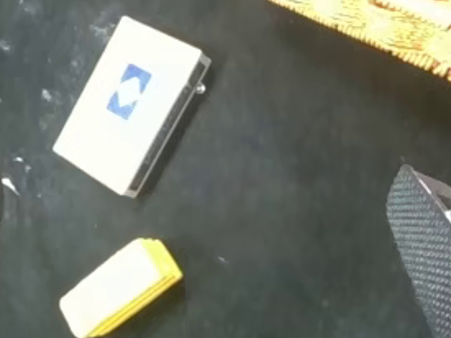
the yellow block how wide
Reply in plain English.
1.3 inches
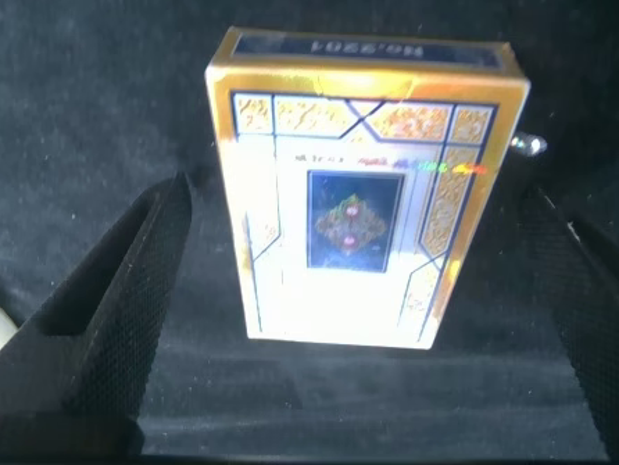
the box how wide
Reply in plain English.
2.4 inches
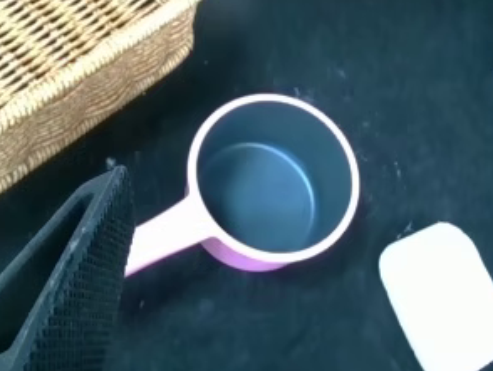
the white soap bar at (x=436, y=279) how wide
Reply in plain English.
2.4 inches
